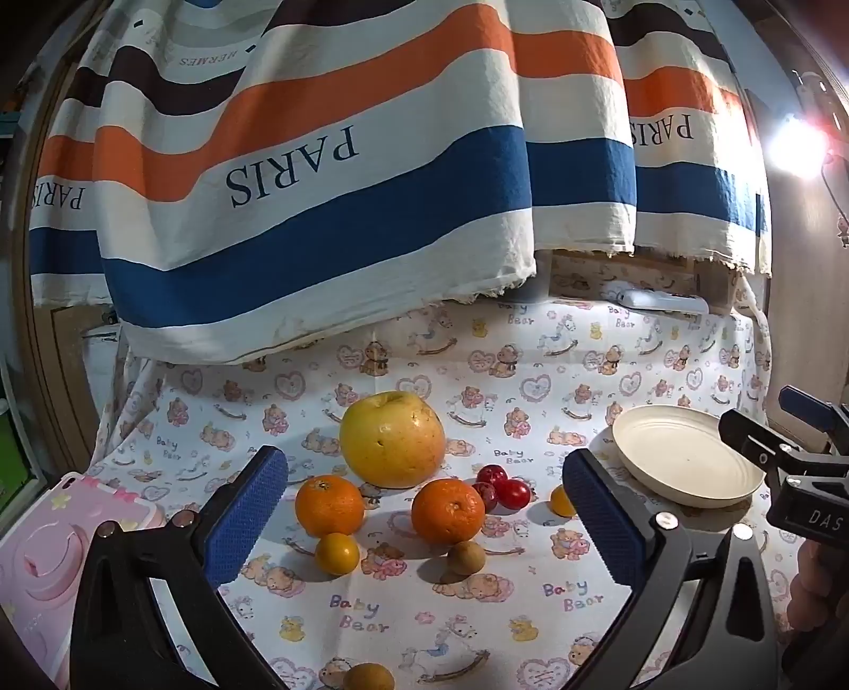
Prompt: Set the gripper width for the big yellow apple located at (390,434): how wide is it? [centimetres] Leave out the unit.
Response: 8.6

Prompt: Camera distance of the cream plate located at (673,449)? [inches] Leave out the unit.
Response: 10.6

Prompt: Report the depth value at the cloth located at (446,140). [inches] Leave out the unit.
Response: 7.9

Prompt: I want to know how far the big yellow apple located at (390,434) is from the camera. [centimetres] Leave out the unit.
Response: 24.0

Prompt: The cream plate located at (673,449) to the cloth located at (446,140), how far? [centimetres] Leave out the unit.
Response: 37.3

